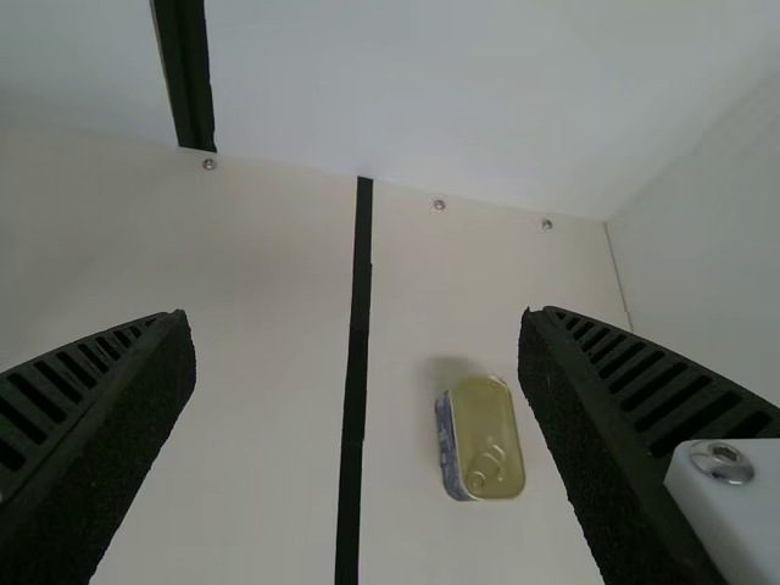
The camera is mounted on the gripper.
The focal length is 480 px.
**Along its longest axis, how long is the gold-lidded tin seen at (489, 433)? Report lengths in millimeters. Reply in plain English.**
Measured along its longest side, the gold-lidded tin seen at (489, 433) is about 97 millimeters.

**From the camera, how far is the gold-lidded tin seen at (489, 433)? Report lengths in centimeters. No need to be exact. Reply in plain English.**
The gold-lidded tin seen at (489, 433) has a depth from the camera of 39 centimeters.

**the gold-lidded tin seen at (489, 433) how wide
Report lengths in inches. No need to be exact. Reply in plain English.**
To grasp the gold-lidded tin seen at (489, 433), the gripper must open about 3 inches.

